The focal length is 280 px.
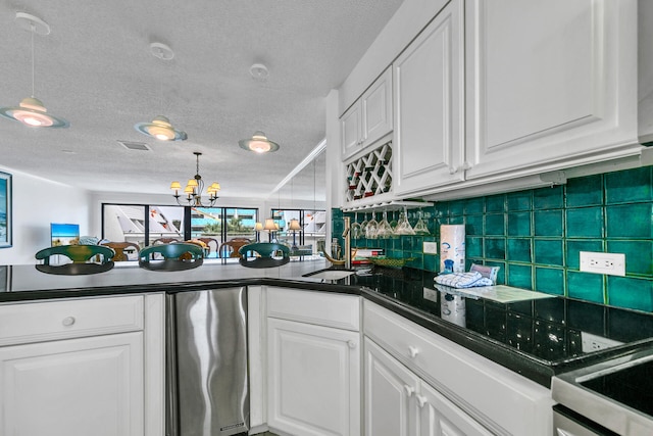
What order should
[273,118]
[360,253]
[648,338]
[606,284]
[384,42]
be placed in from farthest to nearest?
[273,118] > [360,253] > [384,42] > [606,284] > [648,338]

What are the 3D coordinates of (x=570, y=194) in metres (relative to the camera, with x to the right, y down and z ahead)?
(0.89, -0.09, 1.02)

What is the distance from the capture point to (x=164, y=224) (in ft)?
30.9

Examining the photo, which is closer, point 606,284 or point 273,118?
point 606,284

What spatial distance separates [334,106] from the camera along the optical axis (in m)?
2.47

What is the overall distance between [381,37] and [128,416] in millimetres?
2502

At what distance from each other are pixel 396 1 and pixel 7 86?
3.06m

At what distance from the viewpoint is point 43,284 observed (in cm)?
135

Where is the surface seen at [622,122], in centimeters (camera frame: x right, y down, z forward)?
(69, -22, 65)

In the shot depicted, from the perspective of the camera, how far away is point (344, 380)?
4.45ft

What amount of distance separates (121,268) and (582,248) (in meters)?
2.44

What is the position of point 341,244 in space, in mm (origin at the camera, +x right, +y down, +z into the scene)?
(126, 226, 2402)

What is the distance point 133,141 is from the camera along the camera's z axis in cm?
382

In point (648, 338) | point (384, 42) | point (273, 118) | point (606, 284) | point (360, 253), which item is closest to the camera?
point (648, 338)

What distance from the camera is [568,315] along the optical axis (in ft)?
2.80

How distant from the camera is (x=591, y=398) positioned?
456mm

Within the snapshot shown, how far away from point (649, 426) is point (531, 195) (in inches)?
37.4

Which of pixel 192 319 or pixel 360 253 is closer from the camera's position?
pixel 192 319

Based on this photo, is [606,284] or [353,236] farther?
[353,236]

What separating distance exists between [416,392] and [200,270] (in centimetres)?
142

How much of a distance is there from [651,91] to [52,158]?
6.54m

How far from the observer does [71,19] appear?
1598 mm

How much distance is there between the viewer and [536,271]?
1.13m
